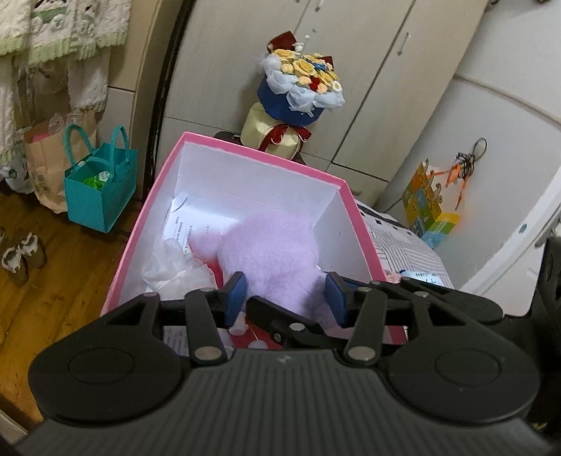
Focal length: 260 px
Q: Which has more distance from the camera: point <201, 299> or point <473, 132>?
A: point <473, 132>
Q: How far does the camera sit from point <240, 261>? (in m) Leave out the unit.
A: 0.153
Q: Which of point <174, 251> and point <351, 301> is at the greater distance from the camera?
A: point <174, 251>
Q: what depth is point <270, 384> at
(in m) Leave out the unit.
A: 0.047
Q: depth from camera for point <401, 148>
(in m) Leave out the unit.
A: 1.089
Q: Please give distance of point <401, 148> from point <270, 384>. (in m) Leave out the unit.
A: 1.228
Q: What is the distance between point <351, 301> and point <174, 251>, measured point to point? (in m) Leave out the unit.
A: 0.171
Q: If you measured straight from point <201, 299> to point <240, 261> with a ruler, what would you get? (in m) Leave out the unit.
A: 0.058
